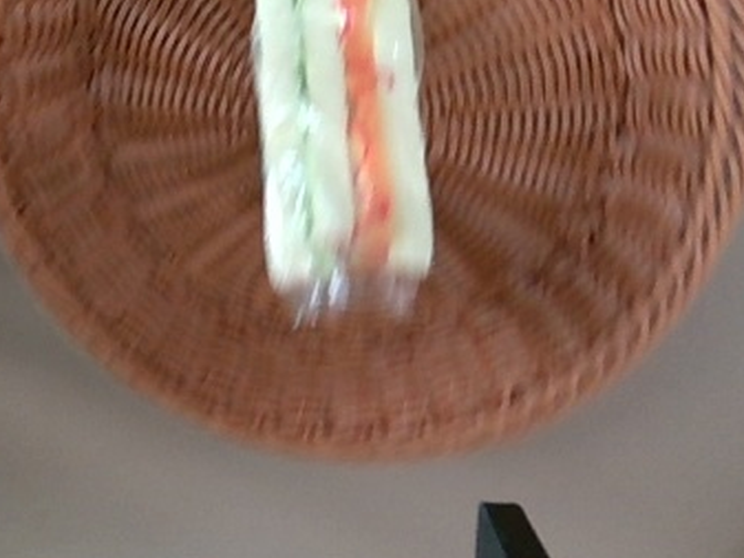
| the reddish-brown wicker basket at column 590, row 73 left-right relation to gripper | Right |
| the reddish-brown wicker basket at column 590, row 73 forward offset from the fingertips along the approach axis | 8 inches |
